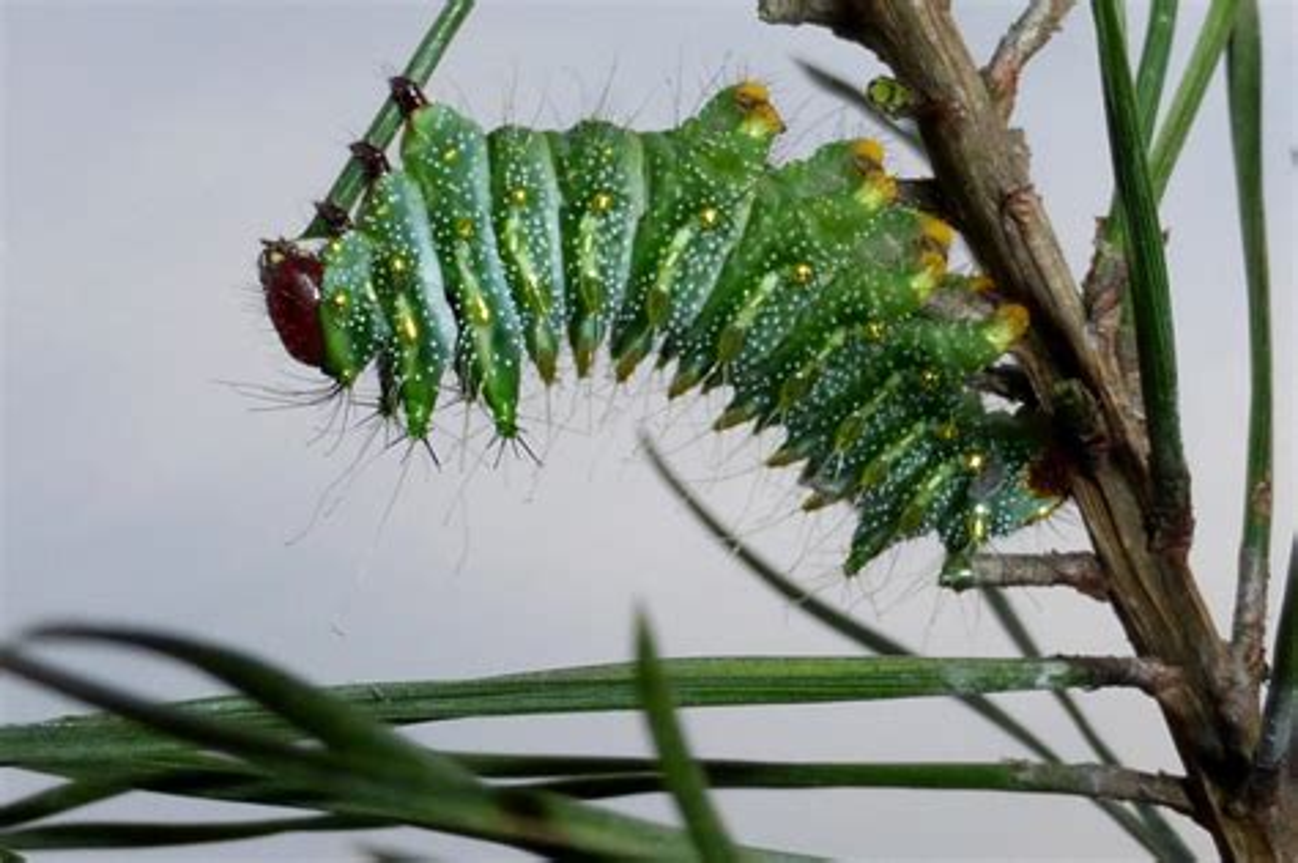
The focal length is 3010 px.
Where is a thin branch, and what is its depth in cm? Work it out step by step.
Position in the image: (1033, 573)
Endpoints: (943, 573), (1102, 573)
Size in the image = 1102 − 943 = 159 px
Real size ≈ 1.0 cm
Distance from the camera = focal length × real size ÷ size in the image = 3010 × 1.0 ÷ 159 = 18.9 cm
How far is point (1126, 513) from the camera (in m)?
0.186
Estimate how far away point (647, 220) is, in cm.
21.8
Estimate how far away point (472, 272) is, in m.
0.220
